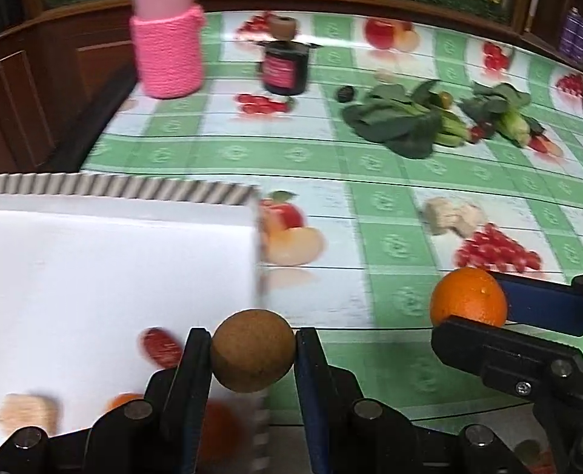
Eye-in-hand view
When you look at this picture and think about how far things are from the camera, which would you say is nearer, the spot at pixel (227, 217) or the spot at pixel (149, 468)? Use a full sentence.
Between the spot at pixel (227, 217) and the spot at pixel (149, 468), the lens is nearest to the spot at pixel (149, 468).
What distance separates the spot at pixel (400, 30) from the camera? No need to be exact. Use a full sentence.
From the look of it, the spot at pixel (400, 30) is 20 inches from the camera.
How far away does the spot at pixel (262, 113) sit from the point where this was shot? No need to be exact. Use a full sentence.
The distance from the camera to the spot at pixel (262, 113) is 15 inches.
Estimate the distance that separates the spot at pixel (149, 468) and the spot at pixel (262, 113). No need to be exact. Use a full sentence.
The estimated distance from the spot at pixel (262, 113) to the spot at pixel (149, 468) is 15 inches.
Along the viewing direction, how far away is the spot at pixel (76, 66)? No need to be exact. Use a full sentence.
Seen from the camera, the spot at pixel (76, 66) lies at a depth of 42 inches.
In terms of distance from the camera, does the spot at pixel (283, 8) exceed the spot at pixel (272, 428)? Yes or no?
yes
